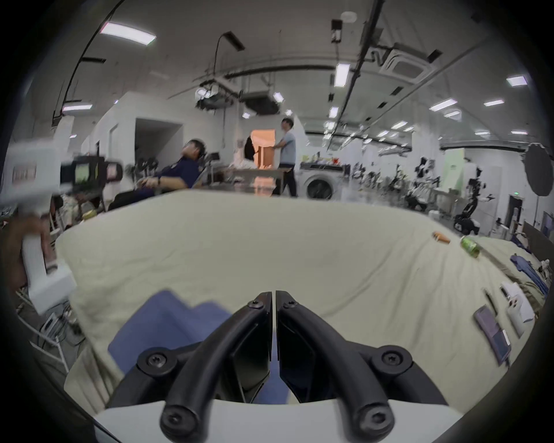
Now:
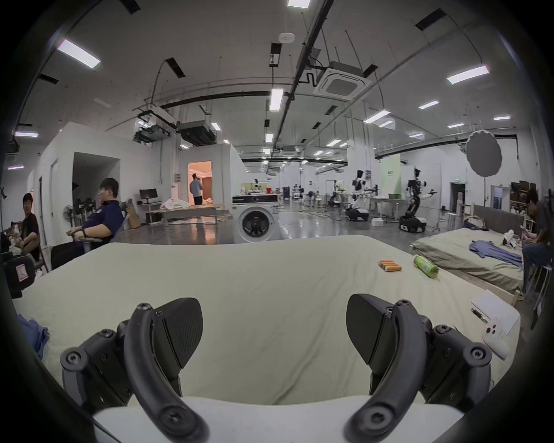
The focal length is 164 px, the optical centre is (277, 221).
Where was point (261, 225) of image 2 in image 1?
[324, 194]
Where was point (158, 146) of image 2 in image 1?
[221, 113]
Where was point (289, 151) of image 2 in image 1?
[353, 128]
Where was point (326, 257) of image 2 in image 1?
[388, 220]
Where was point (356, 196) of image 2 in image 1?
[417, 184]
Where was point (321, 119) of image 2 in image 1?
[387, 99]
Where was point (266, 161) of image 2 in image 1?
[328, 135]
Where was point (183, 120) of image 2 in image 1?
[246, 89]
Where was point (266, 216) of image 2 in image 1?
[330, 186]
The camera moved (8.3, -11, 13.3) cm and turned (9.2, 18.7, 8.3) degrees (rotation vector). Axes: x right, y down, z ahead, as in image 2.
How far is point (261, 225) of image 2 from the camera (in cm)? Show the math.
In image 1: (324, 194)
Lens distortion: small
Without the rotation = (324, 194) rotated by (-9.2, -18.7, -8.3) degrees = (267, 219)
Shift in x = 267 - 261 = 6 px, too small to triangulate
Estimated depth ≈ 221.3 cm
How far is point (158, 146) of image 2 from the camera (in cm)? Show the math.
In image 1: (221, 113)
Lens distortion: too large to triangulate
Estimated depth ≈ 519.3 cm
